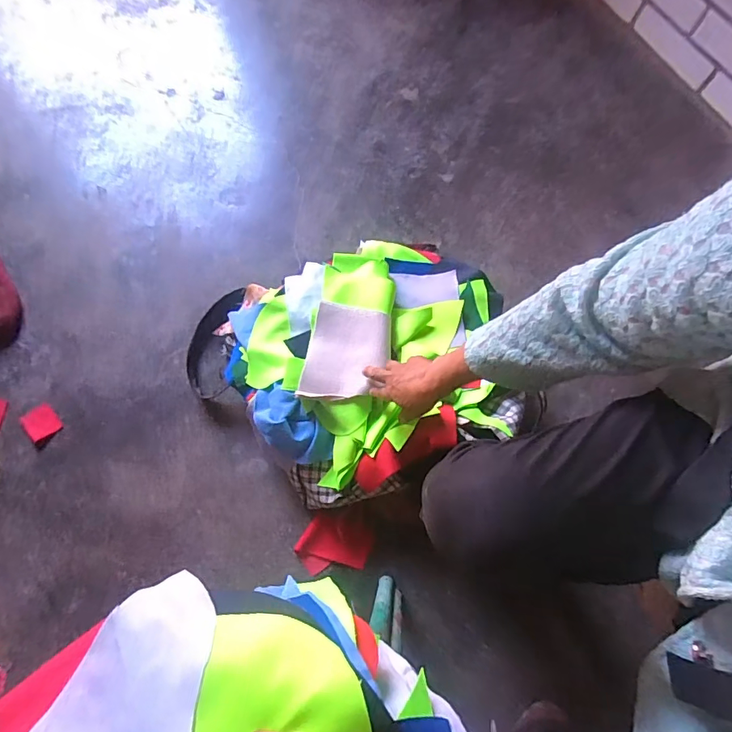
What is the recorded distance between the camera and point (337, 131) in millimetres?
1054

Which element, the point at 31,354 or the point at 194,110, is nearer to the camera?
the point at 31,354

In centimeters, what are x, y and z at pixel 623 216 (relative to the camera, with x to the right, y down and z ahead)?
(55.9, -32.0, 101.0)

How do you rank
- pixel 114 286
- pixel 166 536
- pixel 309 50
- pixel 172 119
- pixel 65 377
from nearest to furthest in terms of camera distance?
pixel 166 536
pixel 65 377
pixel 114 286
pixel 172 119
pixel 309 50

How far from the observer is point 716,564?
0.301 m

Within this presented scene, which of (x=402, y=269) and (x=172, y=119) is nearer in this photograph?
(x=402, y=269)

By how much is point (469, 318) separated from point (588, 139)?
0.623m

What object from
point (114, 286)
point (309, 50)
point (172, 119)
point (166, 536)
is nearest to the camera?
point (166, 536)

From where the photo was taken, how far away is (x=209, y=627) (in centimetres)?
30.7

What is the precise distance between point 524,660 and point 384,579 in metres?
0.251

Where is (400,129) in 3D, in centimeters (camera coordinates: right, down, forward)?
(7.8, -54.5, 108.5)

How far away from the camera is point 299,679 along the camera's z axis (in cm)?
29.0

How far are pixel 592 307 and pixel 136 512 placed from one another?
0.729m

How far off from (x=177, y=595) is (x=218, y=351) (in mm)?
573

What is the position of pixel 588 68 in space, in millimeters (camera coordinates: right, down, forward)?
(536, -713, 1137)

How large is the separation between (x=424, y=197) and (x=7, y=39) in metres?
1.097

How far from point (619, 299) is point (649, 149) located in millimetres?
950

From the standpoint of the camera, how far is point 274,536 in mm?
738

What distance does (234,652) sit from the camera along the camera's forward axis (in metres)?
0.298

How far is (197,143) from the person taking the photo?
1.049m

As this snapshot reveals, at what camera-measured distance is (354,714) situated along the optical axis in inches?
11.28

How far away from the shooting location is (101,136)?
1.033 meters
